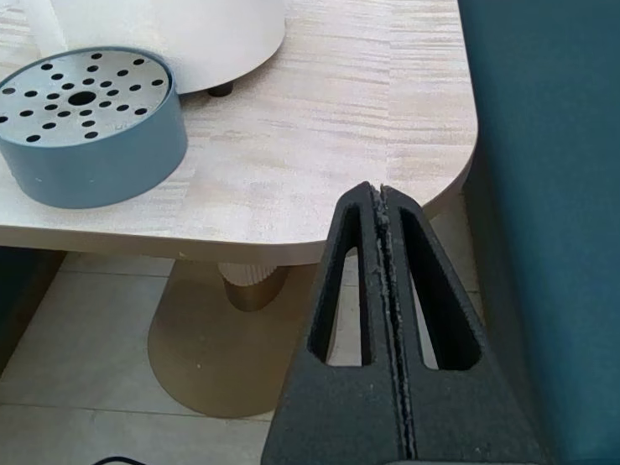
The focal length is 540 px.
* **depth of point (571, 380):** 60.0 cm
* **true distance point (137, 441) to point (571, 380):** 76.9 cm
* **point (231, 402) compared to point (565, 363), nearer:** point (565, 363)
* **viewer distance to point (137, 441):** 100.6 cm
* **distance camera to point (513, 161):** 84.8 cm
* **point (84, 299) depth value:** 122.1 cm
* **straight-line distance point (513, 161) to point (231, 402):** 68.3 cm
